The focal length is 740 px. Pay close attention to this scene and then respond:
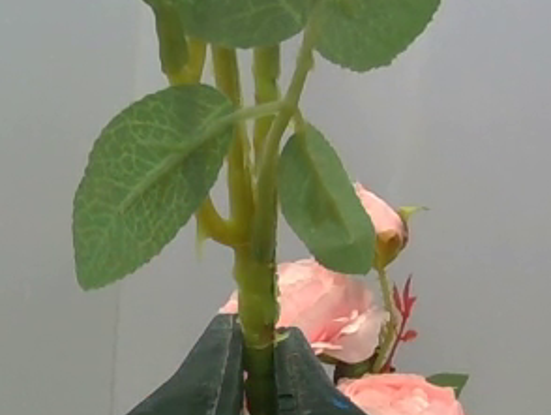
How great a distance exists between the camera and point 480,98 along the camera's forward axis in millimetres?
583

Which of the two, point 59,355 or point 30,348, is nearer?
point 30,348

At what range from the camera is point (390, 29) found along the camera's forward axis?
12.4cm

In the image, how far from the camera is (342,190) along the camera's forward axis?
117mm

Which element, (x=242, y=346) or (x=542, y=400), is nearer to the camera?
(x=242, y=346)

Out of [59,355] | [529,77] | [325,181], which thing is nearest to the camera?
[325,181]

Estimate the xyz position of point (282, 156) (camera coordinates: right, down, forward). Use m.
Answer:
(0.001, -0.008, 0.114)

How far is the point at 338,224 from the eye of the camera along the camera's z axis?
0.117 meters

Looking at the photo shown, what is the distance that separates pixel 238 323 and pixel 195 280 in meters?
0.547

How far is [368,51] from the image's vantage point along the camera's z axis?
4.88 inches

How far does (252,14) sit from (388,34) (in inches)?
1.27

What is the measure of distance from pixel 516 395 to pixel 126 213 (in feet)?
1.872

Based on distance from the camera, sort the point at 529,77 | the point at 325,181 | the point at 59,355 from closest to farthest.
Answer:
the point at 325,181, the point at 529,77, the point at 59,355

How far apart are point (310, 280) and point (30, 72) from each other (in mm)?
355

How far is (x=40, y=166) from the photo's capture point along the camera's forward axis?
0.569m

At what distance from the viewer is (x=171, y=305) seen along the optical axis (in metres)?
0.691

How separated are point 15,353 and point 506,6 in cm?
46.4

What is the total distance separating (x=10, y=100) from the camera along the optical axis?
1.741 feet

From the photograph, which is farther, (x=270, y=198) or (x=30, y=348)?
(x=30, y=348)

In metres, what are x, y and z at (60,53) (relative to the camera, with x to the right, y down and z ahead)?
(-0.167, -0.119, 0.577)

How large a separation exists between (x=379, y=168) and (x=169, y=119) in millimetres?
525

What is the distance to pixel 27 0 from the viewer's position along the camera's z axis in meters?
0.534

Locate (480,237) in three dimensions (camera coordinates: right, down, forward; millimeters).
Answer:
(165, 25, 594)
